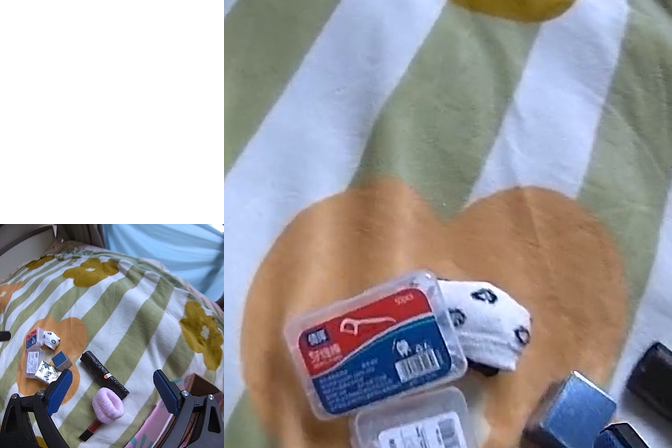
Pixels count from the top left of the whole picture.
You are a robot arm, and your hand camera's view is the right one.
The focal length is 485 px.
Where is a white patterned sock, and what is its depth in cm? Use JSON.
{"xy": [487, 323], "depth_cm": 23.4}
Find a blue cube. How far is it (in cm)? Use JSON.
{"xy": [571, 414], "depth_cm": 23.4}
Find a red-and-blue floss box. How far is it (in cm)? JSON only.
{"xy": [373, 342], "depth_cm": 21.3}
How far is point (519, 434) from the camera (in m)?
0.25
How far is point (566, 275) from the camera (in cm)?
27.5
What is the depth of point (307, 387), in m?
0.22
